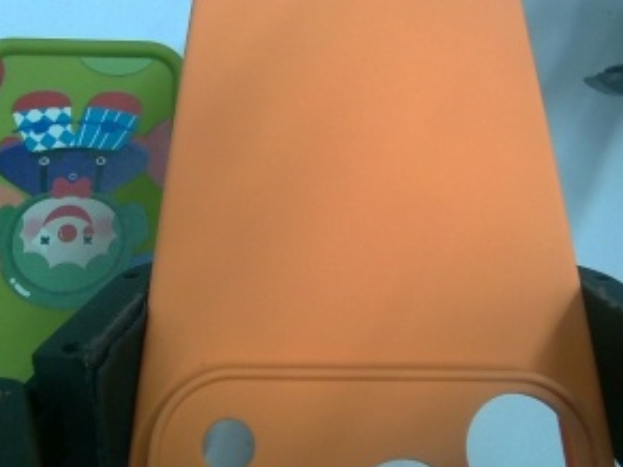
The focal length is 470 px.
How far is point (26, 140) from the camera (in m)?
0.156
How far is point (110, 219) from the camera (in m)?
0.152
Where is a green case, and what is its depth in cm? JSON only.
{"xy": [56, 178], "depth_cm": 15.4}
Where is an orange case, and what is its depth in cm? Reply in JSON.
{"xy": [365, 294], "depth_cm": 7.3}
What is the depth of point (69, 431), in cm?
6.0
